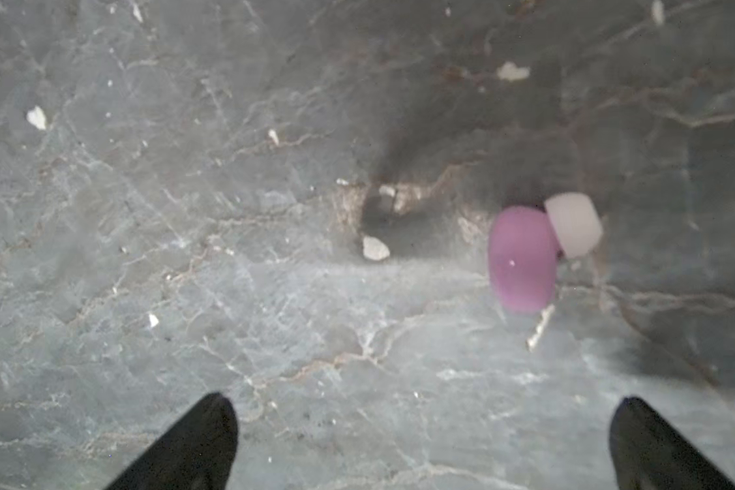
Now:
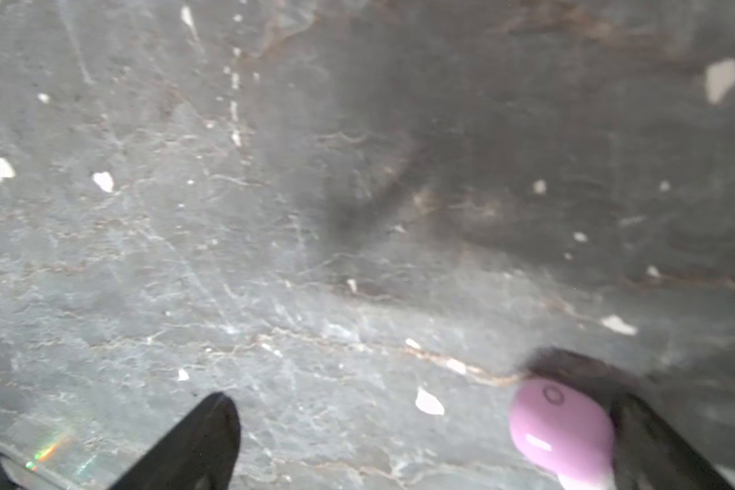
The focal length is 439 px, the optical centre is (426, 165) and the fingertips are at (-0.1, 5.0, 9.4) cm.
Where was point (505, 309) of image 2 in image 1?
[410, 101]
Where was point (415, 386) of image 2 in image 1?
[358, 233]
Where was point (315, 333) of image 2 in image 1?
[256, 211]
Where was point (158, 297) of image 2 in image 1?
[112, 234]
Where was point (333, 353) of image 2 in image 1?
[277, 228]
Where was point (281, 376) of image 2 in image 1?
[238, 278]
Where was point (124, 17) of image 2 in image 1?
out of view
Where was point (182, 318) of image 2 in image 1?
[137, 249]
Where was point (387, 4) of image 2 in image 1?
out of view
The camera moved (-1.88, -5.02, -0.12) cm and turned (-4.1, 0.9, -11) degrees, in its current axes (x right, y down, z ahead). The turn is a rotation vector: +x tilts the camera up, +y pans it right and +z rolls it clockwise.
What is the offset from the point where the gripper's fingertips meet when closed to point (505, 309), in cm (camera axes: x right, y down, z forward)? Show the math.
Match in image 1: (410, 101)
Lens distortion: small
Corrected for the turn = (410, 101) rotated by (4.1, -0.9, 11) degrees = (419, 66)
Disparity in y = 66 - 309 = -243 px
Pixels from centre = 66 - 165 = -99 px
Depth = (focal length × move down - pixels from centre × move ahead) / disparity = (439 × (-5.02) - (-99) × (-0.12)) / (-243) = (-2203.78 - 11.88) / (-243) = -2215.66 / (-243) = 9.1 cm
Right of the camera ≈ 1.6 cm
Down from the camera ≈ 2.8 cm
Offset = (right, down, depth) - fingertips = (1.6, 2.8, 9.1) - (-0.1, 5.0, 9.4) = (1.7, -2.2, -0.3) cm
Between the fingers? no
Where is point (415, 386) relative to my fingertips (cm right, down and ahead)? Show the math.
Match in image 1: (358, 233)
Lens distortion: small
Corrected for the turn = (358, 233) rotated by (4.1, -0.9, 11) degrees = (343, 187)
Disparity in y = 187 - 386 = -199 px
Pixels from centre = 187 - 165 = 22 px
Depth = (focal length × move down - pixels from centre × move ahead) / disparity = (439 × (-5.02) - 22 × (-0.12)) / (-199) = (-2203.78 - (-2.64)) / (-199) = -2201.14 / (-199) = 11.1 cm
Right of the camera ≈ -0.3 cm
Down from the camera ≈ 5.2 cm
Offset = (right, down, depth) - fingertips = (-0.3, 5.2, 11.1) - (-0.1, 5.0, 9.4) = (-0.2, 0.2, 1.7) cm
Between the fingers? maybe
